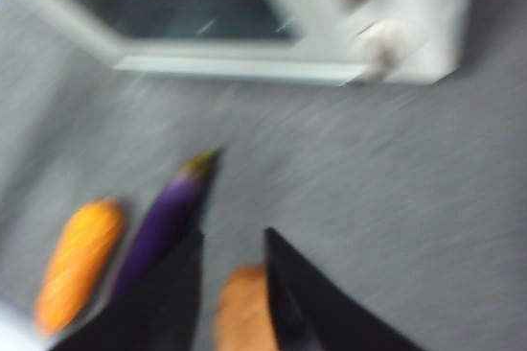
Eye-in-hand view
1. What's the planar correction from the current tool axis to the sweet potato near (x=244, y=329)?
0.8 cm to the right, then 14.7 cm down
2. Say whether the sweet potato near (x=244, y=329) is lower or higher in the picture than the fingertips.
lower
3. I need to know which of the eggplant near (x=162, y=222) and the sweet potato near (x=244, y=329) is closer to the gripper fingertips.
the sweet potato
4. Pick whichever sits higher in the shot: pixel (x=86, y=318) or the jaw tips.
the jaw tips
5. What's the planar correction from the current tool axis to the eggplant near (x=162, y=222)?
6.1 cm to the left, then 13.2 cm down
